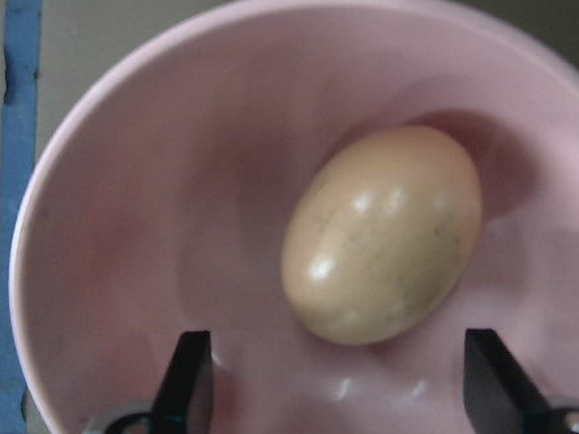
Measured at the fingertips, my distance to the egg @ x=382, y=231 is 4.7cm.
